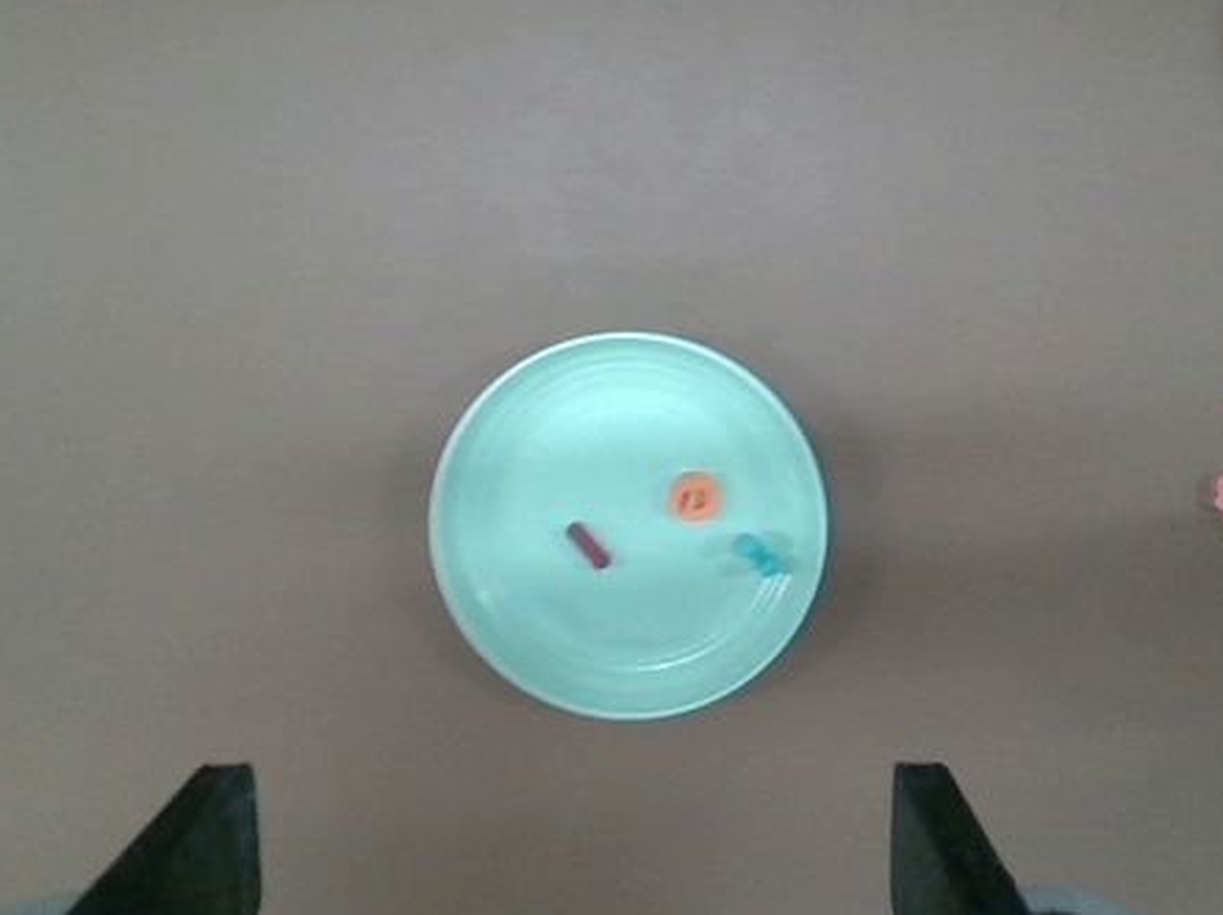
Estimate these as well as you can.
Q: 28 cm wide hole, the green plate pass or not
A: yes
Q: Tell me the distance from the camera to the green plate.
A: 55.1 cm
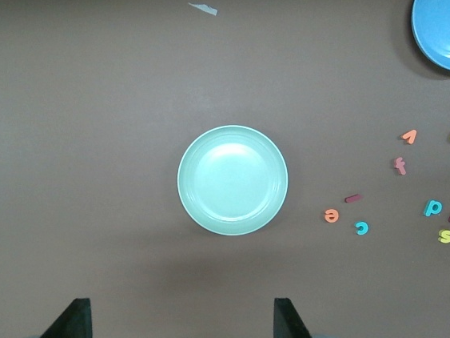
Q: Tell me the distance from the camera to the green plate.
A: 57.0 cm
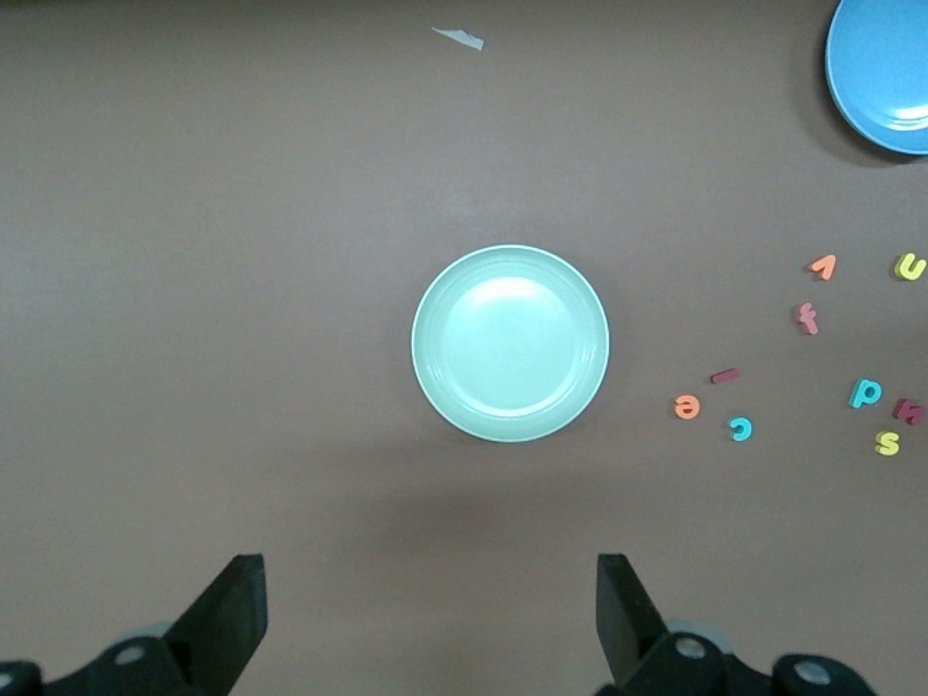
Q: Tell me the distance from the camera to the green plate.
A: 57.8 cm
